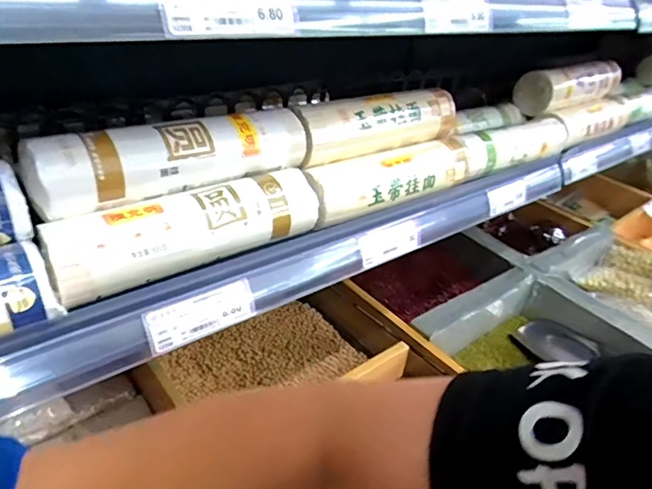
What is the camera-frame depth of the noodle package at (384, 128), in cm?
57.7
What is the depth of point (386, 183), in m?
0.550
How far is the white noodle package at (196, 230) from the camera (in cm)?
43.1
